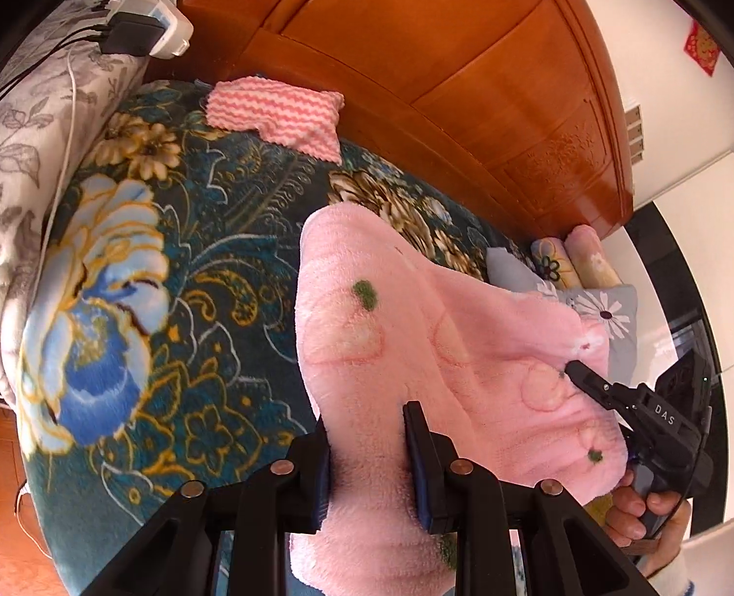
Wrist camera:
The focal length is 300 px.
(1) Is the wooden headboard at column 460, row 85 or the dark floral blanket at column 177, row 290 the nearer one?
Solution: dark floral blanket
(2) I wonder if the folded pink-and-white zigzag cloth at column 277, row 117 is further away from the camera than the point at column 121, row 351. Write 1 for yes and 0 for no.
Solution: 1
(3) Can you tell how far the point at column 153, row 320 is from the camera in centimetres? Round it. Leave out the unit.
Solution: 17
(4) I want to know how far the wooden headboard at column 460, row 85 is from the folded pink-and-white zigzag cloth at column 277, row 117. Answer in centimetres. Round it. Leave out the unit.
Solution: 32
